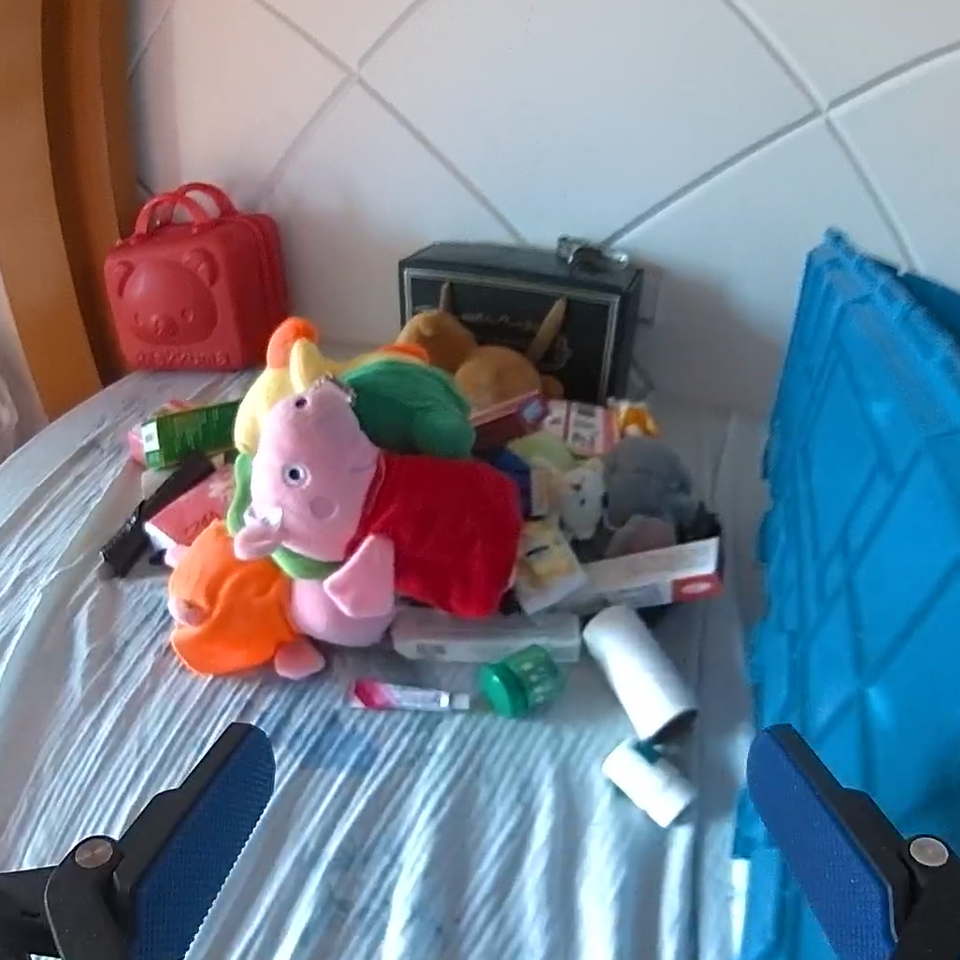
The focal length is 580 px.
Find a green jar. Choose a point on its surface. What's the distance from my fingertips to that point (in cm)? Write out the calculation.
Where the fingertips would meet: pixel (516, 718), depth ≈ 12.9 cm
Green jar: pixel (520, 682), depth ≈ 37.1 cm
Ahead = object depth − fingertip depth = 37.1 − 12.9 = 24.2 cm
Right of the fingertips ≈ 0.4 cm
Down from the fingertips ≈ 4.4 cm
Distance = √(ahead² + right² + down²) = √(24.2² + 0.4² + 4.4²) = 24.6 cm
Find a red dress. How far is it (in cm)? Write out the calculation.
Position in the image: (452, 518)
Edge pixels: (366, 504), (516, 554)
Apparent size = √((516 − 366)² + (554 − 504)²) = 158 px
True size ≈ 9.6 cm
Distance from the camera = focal length × true size ÷ apparent size = 580 × 9.6 ÷ 158 = 35.2 cm
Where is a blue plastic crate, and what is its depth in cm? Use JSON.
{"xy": [945, 640], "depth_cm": 14.4}
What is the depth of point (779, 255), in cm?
56.8
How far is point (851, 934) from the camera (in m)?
0.061
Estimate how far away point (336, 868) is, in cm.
30.6
